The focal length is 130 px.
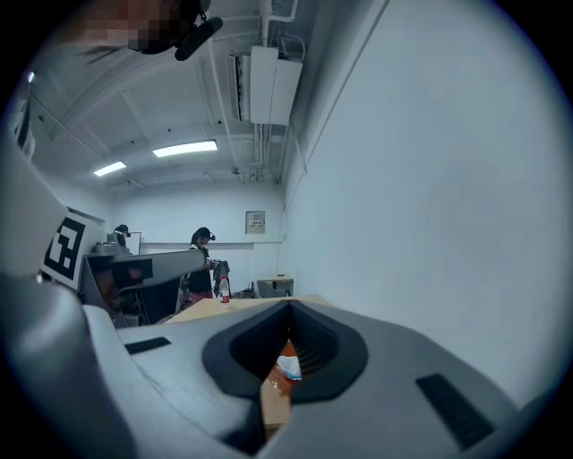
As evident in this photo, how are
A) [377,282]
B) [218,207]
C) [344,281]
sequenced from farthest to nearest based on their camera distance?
[218,207] → [344,281] → [377,282]

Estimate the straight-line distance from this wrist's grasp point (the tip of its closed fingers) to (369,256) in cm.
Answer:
61.3

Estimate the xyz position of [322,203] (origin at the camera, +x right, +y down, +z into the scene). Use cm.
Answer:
(28.3, -23.0, 111.7)

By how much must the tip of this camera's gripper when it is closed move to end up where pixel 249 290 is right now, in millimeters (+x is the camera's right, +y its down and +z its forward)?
(-897, 1277, 2739)

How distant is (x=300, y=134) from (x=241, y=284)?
10.489 ft

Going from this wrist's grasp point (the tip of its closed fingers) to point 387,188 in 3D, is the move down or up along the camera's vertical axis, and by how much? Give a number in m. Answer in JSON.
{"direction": "up", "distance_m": 0.224}

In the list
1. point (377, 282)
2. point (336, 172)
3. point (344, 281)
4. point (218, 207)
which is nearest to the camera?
point (377, 282)

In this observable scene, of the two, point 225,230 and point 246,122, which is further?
point 225,230

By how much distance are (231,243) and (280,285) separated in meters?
1.504

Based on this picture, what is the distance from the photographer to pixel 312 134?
1387 mm

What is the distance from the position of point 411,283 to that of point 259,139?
106.59 inches

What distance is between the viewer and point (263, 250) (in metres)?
3.138

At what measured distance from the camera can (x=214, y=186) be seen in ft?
10.339

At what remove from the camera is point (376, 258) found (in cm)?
53.2

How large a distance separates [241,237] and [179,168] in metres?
2.332

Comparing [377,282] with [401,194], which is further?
[377,282]

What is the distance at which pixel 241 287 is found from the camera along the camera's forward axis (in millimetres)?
2905

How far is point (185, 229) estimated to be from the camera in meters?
2.875

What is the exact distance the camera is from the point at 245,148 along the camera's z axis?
2.467 m

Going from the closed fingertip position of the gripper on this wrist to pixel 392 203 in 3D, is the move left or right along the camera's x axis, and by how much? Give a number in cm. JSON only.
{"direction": "right", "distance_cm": 40.4}

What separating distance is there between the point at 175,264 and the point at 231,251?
319.7cm

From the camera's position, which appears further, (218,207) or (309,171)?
(218,207)

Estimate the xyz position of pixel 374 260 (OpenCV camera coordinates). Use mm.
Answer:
(383, 132, 542)

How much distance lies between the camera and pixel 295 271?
7.122 feet

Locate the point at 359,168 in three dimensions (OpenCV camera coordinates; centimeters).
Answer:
(36.6, -32.5, 62.6)

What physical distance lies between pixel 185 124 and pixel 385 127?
10.060 feet

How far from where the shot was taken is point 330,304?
0.906 m
